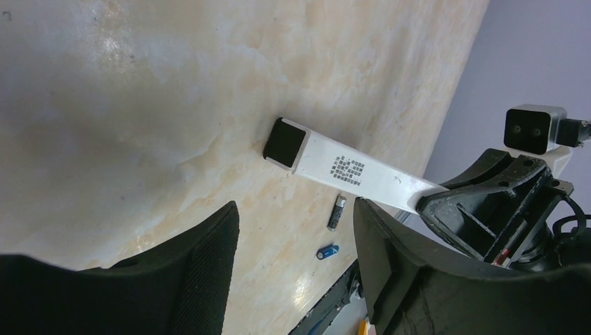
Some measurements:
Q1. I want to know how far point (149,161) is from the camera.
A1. Approx. 0.133 meters.

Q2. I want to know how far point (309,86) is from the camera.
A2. Approx. 0.207 meters.

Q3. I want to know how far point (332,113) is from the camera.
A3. Approx. 0.249 meters.

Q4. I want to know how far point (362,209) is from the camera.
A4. Approx. 0.142 meters.

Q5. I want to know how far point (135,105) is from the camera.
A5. Approx. 0.118 meters.

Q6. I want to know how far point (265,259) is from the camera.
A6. Approx. 0.259 meters.

